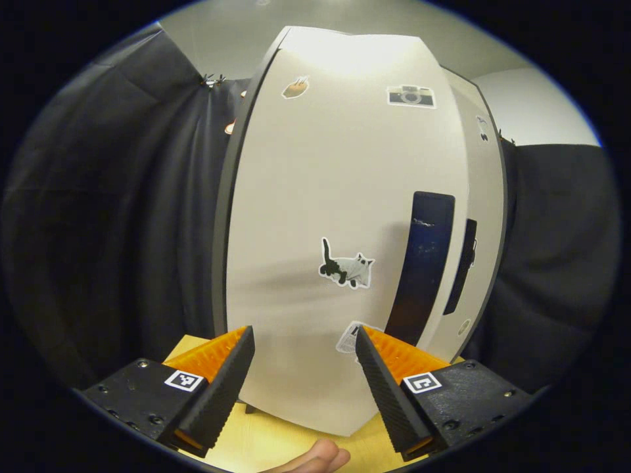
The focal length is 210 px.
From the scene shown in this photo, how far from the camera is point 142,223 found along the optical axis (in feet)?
1.22

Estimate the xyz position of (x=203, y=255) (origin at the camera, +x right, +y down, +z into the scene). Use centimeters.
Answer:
(-36.6, 7.2, 61.4)

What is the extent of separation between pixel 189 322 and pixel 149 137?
647 millimetres

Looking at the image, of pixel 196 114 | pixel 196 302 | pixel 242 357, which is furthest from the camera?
pixel 196 302

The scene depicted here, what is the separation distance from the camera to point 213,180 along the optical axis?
1.988 feet

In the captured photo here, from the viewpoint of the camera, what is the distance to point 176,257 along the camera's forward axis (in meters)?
0.53

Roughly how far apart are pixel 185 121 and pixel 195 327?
759mm

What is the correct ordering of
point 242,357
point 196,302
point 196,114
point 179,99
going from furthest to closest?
point 196,302 > point 196,114 > point 179,99 > point 242,357

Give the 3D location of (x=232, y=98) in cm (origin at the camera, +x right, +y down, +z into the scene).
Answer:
(-32.2, -62.6, 61.0)

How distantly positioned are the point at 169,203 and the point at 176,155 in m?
0.16

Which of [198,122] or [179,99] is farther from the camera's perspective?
[198,122]

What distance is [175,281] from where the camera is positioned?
0.51 m

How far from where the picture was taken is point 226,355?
9.5cm

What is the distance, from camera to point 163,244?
46.1 centimetres

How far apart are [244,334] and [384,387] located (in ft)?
0.33

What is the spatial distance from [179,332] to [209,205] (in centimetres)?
48.9

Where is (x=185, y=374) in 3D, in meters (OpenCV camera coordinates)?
(-0.057, 0.069, 0.059)

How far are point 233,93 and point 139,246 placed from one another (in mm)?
730

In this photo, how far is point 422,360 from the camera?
0.08m

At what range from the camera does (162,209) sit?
43.9 centimetres

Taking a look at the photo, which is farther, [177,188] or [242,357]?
[177,188]

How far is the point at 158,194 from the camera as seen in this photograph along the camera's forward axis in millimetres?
410
